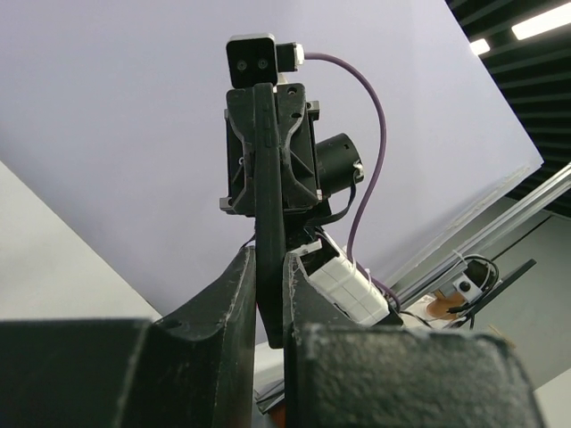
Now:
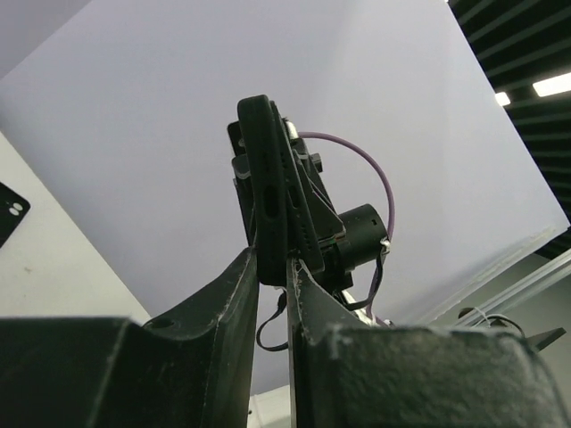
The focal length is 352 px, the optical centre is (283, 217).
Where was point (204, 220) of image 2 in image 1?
[176, 188]
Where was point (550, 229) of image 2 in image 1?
[524, 168]
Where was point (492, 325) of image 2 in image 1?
[469, 265]
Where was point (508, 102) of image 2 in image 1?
[487, 49]
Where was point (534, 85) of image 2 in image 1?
[513, 28]
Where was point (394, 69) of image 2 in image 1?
[356, 12]
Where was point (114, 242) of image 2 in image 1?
[87, 219]
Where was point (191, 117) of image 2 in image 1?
[150, 81]
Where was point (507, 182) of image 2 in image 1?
[478, 123]
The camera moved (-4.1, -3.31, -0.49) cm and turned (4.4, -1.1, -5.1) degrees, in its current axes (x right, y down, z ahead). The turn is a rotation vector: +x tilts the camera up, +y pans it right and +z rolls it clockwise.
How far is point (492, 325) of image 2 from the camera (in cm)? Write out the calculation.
In image 1: (469, 265)
Lens distortion: small
With the camera's turn undone = (469, 265) rotated by (-4.4, 1.1, 5.1) degrees = (474, 311)
Parallax in x = 474 - 492 = -18 px
Pixels from centre = 474 - 283 = 191 px
Depth = (focal length · move right - pixels from centre · move ahead) / parallax = (352 · (-4.1) - 191 · (-0.49)) / (-18) = (-1443.2 - (-93.59)) / (-18) = -1349.61 / (-18) = 75.0 cm
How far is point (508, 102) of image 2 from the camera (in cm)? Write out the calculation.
In image 1: (487, 49)
Lens distortion: small
With the camera's turn undone = (487, 49) rotated by (-4.4, 1.1, 5.1) degrees = (502, 98)
Parallax in x = 502 - 508 = -6 px, too small to triangulate
Depth ≈ 263.8 cm
